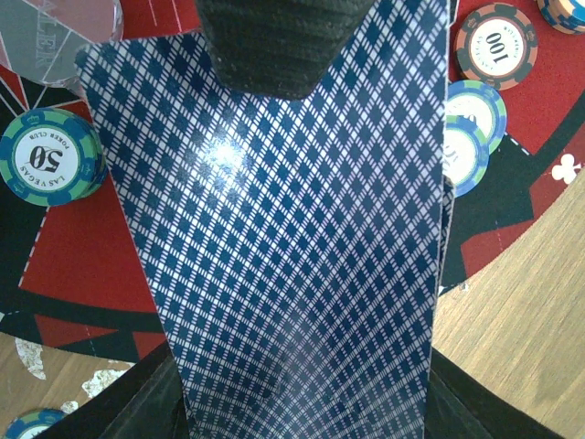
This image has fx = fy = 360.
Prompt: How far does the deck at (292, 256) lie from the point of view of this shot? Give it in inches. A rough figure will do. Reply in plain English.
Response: Somewhere near 3 inches.

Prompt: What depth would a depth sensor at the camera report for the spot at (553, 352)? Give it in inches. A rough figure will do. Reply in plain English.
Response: Approximately 7 inches.

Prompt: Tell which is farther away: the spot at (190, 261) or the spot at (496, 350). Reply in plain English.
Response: Probably the spot at (496, 350).

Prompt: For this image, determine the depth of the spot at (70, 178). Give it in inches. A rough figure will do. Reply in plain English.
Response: 6 inches, roughly.

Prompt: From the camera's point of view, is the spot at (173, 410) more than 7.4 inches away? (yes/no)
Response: no

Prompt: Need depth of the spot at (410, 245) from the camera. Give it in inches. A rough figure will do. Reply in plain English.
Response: Looks like 3 inches.

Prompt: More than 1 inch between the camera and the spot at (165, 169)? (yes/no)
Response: yes

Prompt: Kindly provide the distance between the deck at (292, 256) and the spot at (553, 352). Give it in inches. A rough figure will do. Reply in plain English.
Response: ~8 inches

